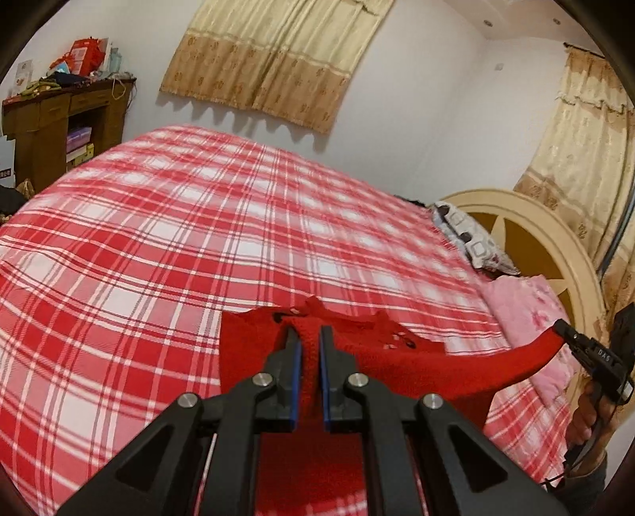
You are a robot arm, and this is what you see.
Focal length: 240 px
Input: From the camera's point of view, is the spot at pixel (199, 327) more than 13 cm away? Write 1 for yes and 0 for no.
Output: 1
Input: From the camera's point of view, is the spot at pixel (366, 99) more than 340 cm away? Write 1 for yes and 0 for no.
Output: 0
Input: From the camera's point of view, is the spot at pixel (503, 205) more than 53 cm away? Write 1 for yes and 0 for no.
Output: 1
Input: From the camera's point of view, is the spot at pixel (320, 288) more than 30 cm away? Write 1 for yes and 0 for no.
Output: 1
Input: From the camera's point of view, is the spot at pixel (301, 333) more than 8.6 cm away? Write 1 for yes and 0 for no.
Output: 1
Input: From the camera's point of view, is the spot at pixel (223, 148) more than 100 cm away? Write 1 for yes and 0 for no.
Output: 0
